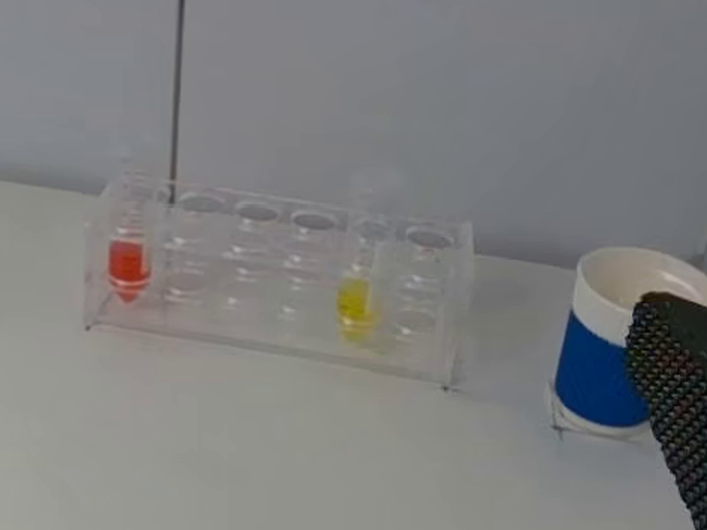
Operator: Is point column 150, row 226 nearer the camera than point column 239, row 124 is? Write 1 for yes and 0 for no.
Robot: 1
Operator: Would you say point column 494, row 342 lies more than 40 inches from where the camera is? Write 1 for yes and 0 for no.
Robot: 0
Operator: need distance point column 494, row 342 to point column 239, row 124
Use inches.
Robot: 9.8 inches.
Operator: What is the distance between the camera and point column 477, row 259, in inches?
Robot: 30.0 inches.
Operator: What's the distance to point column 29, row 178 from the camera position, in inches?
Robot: 30.6 inches.
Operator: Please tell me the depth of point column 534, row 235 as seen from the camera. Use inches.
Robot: 30.7 inches.
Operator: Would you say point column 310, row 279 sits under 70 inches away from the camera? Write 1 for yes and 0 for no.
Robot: 1
